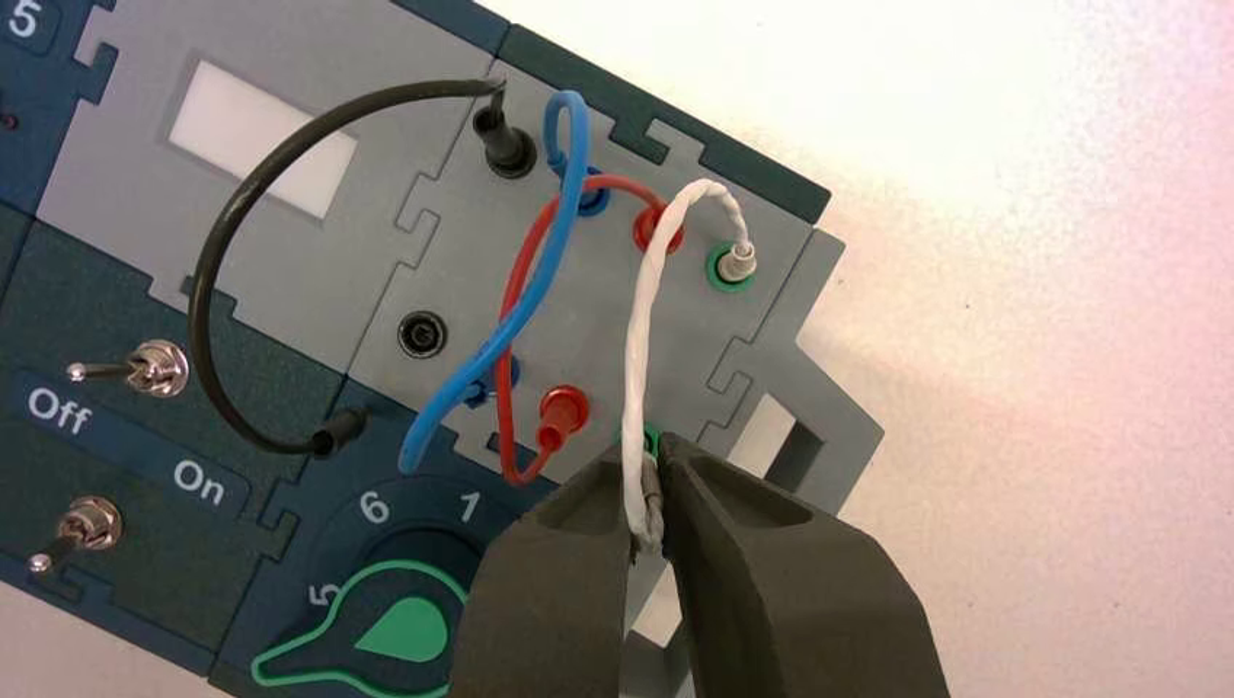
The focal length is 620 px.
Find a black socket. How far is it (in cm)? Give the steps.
Position in the image: (422, 327)
Edges: (422, 310), (422, 358)
Span in pixels = 358 − 310 = 48 px
Real span ≈ 1.4 cm
Distance from the camera = focal length × real span / span in pixels = 620 × 1.4 / 48 = 18.1 cm
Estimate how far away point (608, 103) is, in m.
0.168
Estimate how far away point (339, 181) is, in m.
0.173
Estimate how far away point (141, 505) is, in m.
0.185
